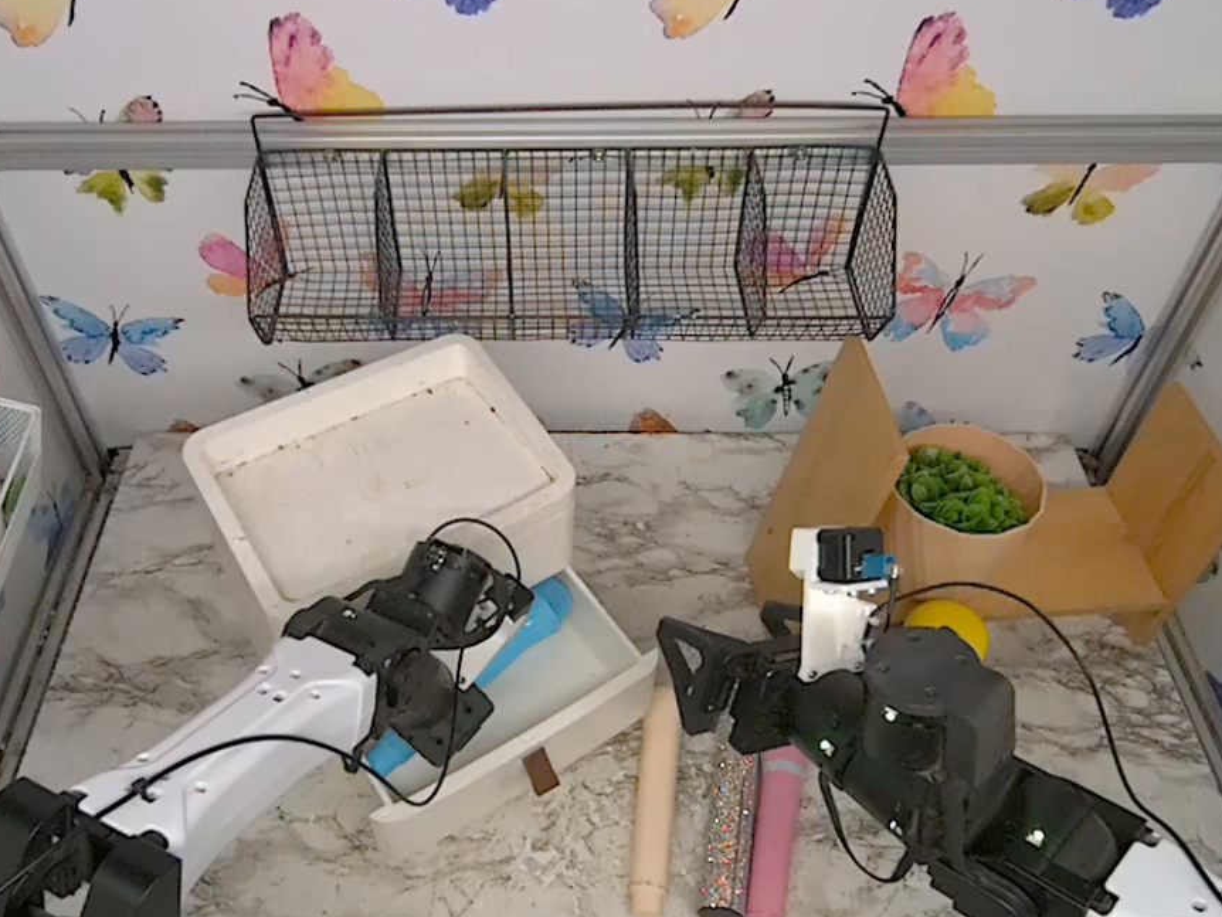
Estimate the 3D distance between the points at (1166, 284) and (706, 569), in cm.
54.9
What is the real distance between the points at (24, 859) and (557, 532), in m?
0.504
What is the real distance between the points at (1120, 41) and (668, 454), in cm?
57.7
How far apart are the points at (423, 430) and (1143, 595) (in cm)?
69.7
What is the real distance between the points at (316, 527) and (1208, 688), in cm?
90.4
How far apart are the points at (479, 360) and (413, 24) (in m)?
0.285
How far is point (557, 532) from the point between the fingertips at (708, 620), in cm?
19.1
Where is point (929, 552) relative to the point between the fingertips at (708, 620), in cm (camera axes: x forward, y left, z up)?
20.2, -22.3, 4.8
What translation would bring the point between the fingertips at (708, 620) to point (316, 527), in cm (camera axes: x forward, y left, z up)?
12.5, 29.4, 6.7
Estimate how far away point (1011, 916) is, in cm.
52.4
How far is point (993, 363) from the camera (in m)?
1.164
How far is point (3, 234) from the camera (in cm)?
102.8
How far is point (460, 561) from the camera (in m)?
0.717
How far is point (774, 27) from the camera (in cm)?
90.4
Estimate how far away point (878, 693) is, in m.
0.534
